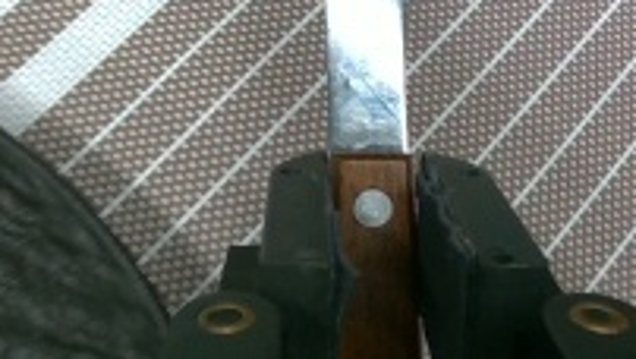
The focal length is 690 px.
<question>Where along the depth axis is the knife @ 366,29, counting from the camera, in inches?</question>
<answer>Estimated at 3.7 in.</answer>
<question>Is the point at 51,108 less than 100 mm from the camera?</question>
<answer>no</answer>
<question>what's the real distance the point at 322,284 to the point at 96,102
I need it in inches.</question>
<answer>~3.7 in</answer>
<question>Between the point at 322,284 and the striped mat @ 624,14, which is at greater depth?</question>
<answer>The striped mat @ 624,14 is farther.</answer>
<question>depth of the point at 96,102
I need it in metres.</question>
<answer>I'd estimate 0.147 m.</answer>
